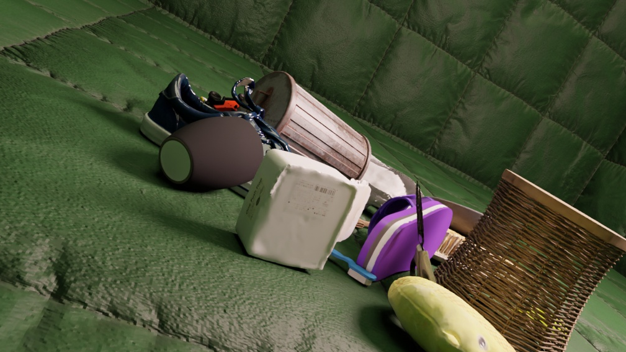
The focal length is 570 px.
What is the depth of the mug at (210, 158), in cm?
66.7
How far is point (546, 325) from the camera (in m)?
0.888
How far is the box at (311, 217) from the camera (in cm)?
62.4
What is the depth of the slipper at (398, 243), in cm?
80.1
